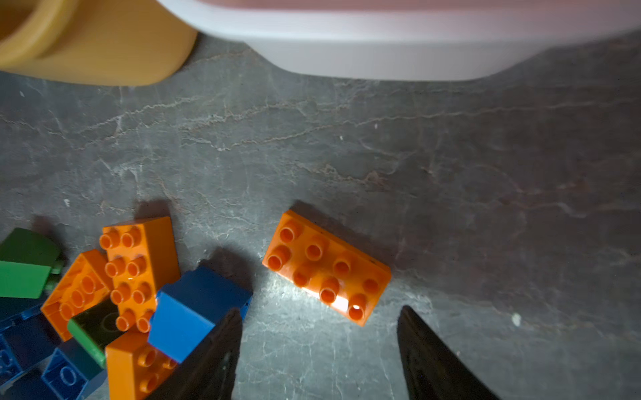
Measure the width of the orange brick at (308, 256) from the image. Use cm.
3.2 centimeters.
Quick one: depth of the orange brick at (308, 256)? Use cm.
11.6 centimeters.
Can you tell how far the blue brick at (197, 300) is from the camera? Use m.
0.121 meters.
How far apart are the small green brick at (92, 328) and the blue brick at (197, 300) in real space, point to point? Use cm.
8.0 centimeters.
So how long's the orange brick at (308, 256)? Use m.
0.062 meters.
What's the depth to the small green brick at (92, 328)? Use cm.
13.9 centimeters.
